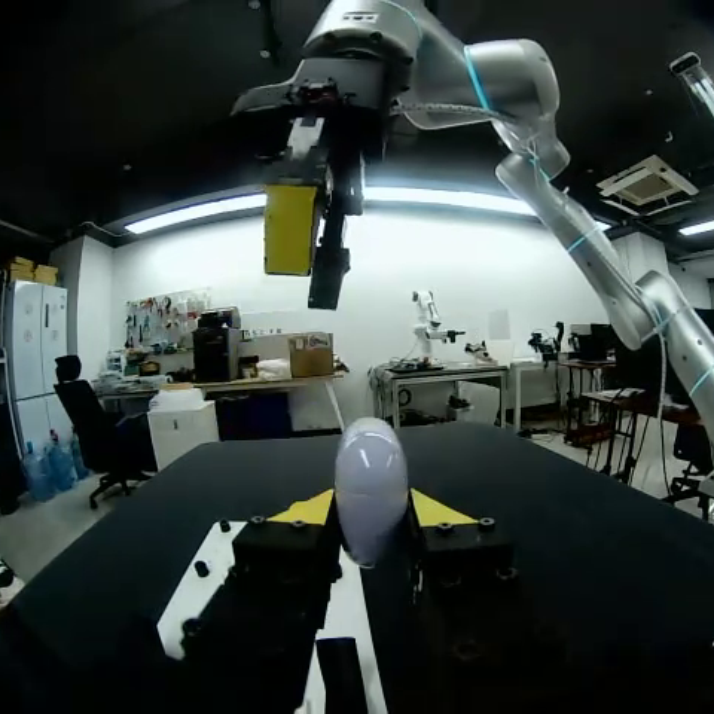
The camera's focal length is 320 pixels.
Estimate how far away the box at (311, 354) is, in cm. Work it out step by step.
True span: about 33.2 cm
Endpoints: (291, 356), (332, 353)
Apparent span = sqrt((332 - 291)^2 + (356 - 353)^2) = 41 px
Depth = focal length * true span / apparent span = 320 * 33.2 / 41 = 259.1 cm
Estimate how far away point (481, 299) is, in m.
3.204
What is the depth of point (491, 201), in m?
2.728
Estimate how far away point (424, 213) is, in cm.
313.6
